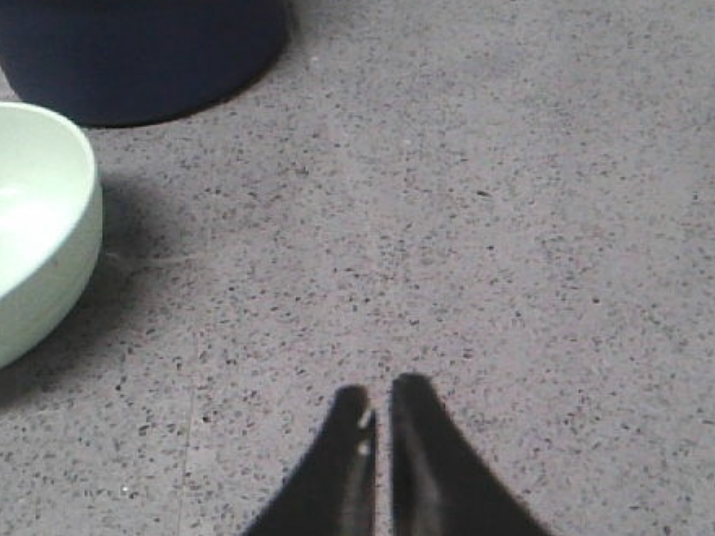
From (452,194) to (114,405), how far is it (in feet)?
0.54

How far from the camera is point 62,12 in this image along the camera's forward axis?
0.36 metres

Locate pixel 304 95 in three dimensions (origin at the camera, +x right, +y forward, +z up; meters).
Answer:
(-0.028, 0.421, 0.092)

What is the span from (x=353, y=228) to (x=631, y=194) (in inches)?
4.79

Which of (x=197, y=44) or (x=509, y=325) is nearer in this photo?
(x=509, y=325)

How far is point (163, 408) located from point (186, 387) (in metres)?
0.01

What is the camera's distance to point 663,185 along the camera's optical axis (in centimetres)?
34.5

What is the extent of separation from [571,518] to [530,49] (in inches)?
10.47

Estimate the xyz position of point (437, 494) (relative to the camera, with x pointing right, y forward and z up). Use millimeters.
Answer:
(8, 83, -23)

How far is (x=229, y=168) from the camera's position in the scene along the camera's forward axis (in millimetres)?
385

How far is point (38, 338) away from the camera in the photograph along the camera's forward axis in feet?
0.98

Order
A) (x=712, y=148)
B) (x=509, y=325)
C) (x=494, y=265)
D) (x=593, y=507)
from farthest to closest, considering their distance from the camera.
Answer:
(x=712, y=148), (x=494, y=265), (x=509, y=325), (x=593, y=507)

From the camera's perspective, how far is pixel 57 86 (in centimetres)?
40.0

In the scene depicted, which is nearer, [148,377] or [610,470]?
[610,470]

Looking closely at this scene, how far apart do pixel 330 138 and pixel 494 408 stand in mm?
170

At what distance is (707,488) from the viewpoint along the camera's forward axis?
0.831 ft

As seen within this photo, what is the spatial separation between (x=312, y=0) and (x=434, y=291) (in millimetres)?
251

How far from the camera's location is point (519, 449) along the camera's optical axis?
26.9 centimetres

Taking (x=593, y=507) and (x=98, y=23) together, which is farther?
(x=98, y=23)

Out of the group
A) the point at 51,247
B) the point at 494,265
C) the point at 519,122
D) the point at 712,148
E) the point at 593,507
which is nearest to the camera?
the point at 593,507

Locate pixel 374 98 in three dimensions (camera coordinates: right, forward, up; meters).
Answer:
(0.009, 0.412, 0.088)

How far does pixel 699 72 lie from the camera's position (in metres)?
0.40

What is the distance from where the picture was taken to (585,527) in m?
0.25
